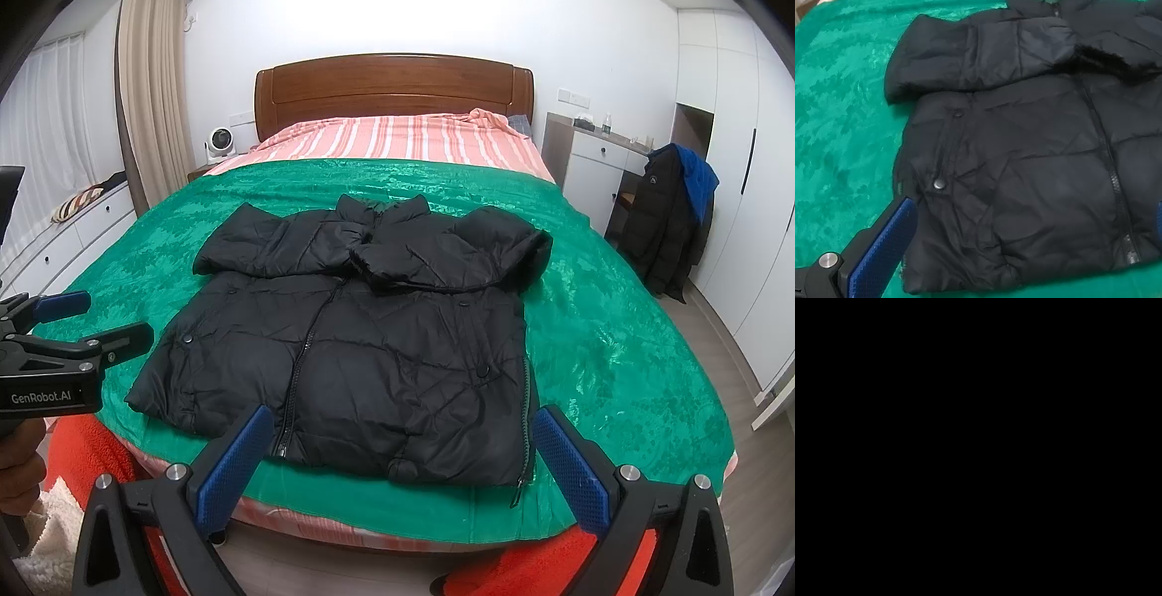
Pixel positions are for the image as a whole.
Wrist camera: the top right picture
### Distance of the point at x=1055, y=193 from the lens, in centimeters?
28.2 cm

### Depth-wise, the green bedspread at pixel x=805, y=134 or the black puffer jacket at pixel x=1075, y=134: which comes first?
the black puffer jacket

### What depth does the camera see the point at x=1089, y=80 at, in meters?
0.393 m

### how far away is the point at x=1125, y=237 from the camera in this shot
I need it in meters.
0.255 m

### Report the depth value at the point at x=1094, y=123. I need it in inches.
12.8 in

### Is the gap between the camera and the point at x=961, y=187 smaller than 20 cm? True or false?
false

